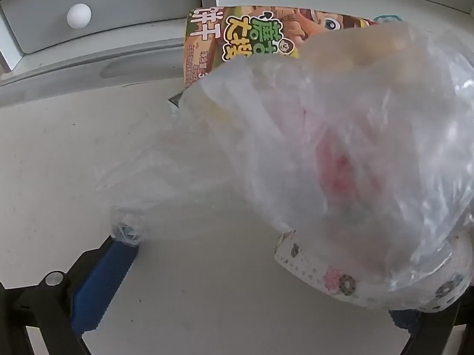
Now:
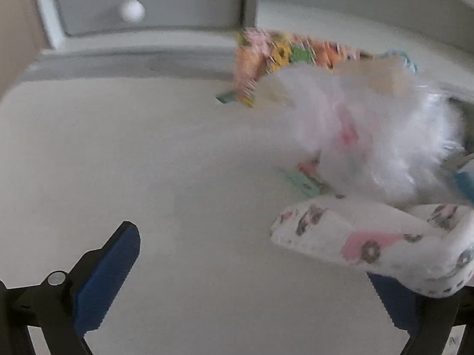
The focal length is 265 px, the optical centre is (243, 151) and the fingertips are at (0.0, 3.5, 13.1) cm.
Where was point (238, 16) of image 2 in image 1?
out of view
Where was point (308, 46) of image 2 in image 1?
[273, 18]
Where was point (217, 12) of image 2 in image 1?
out of view
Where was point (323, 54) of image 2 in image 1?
[294, 24]
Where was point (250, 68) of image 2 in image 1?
[200, 58]
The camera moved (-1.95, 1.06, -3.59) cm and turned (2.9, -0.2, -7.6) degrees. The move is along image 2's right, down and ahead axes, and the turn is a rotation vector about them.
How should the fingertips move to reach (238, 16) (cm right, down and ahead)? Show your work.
Match in image 1: out of view, so can't triangulate
Estimated depth ≈ 26.0 cm
Right of the camera ≈ -0.5 cm
Down from the camera ≈ -14.6 cm
Offset = (right, down, depth) − fingertips = (-0.5, -14.6, 26.0) − (0.0, 3.5, 13.1) = (-0.5, -18.1, 12.9) cm
Would closing now pinch that exact spot? no
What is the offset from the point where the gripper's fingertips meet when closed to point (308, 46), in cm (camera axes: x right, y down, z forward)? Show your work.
Match in image 1: (273, 18)
Lens distortion: too large to triangulate
Estimated depth ≈ 16.5 cm
Right of the camera ≈ 4.5 cm
Down from the camera ≈ -7.1 cm
Offset = (right, down, depth) − fingertips = (4.5, -7.1, 16.5) − (0.0, 3.5, 13.1) = (4.5, -10.6, 3.4) cm
Would closing now pinch that exact spot? no
